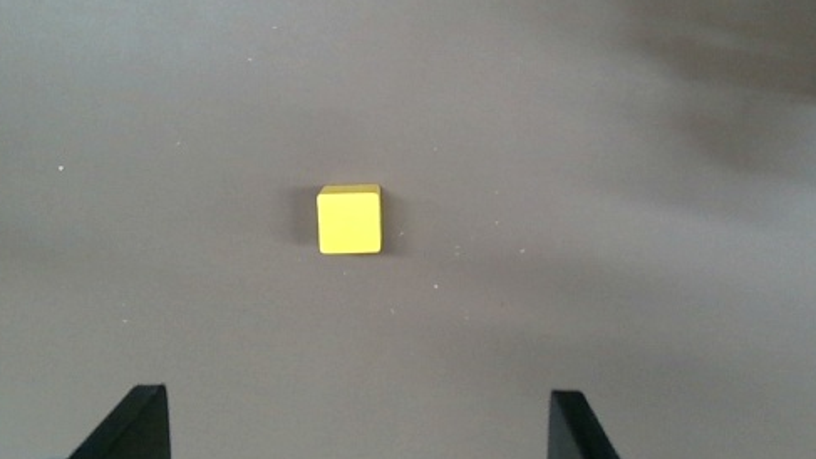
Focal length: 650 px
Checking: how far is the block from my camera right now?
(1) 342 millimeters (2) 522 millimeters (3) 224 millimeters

2

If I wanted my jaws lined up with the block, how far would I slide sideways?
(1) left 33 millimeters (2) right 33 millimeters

1

